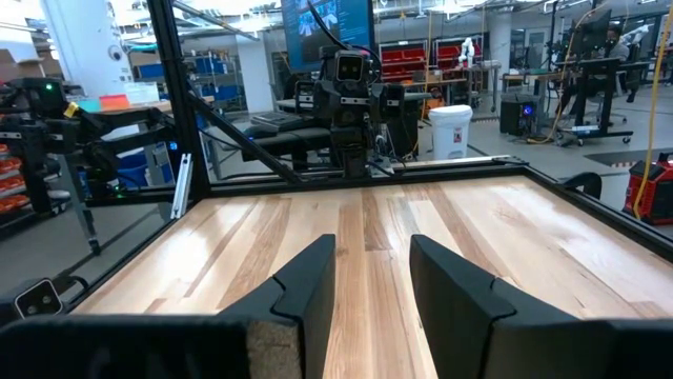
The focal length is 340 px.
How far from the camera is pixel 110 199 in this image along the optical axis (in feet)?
2.62

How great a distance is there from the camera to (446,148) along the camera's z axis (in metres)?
3.34

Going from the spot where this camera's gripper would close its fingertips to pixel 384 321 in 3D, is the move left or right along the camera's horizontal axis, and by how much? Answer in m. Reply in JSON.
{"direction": "right", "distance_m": 0.032}

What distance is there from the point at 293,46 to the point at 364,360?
4.895 ft

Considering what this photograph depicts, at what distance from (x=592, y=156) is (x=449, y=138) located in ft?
4.05

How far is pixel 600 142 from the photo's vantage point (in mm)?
3382

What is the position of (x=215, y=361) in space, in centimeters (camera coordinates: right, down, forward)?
(-1.3, 1.8, 3.5)

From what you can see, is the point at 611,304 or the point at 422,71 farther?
the point at 422,71

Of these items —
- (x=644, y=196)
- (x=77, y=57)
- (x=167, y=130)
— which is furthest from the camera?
(x=77, y=57)

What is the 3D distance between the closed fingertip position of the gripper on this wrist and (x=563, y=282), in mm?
342

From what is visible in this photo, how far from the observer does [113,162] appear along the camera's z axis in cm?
81.1

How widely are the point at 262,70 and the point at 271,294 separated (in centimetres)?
444.3

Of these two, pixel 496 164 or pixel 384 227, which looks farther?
pixel 496 164

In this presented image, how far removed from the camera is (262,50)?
161.33 inches

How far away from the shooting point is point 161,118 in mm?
870

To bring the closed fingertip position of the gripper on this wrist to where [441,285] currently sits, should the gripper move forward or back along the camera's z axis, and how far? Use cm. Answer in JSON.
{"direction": "back", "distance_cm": 2.9}

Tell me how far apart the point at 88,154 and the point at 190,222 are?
0.38m

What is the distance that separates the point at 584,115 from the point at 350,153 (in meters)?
4.39

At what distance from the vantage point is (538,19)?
4.38 m

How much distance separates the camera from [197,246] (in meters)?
0.52

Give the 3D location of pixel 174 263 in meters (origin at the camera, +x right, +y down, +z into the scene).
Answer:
(-0.233, 0.102, 0.474)

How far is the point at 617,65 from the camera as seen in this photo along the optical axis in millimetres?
3643

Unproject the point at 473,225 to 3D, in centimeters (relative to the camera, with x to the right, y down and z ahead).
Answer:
(19.3, 5.1, 49.6)

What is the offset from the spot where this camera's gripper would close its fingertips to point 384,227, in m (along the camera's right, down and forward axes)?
(0.055, 0.037, 0.408)

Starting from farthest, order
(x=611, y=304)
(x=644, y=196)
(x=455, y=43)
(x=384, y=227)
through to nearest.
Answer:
(x=455, y=43) → (x=644, y=196) → (x=384, y=227) → (x=611, y=304)

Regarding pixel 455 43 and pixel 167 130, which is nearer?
pixel 167 130

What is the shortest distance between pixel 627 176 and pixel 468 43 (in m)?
2.64
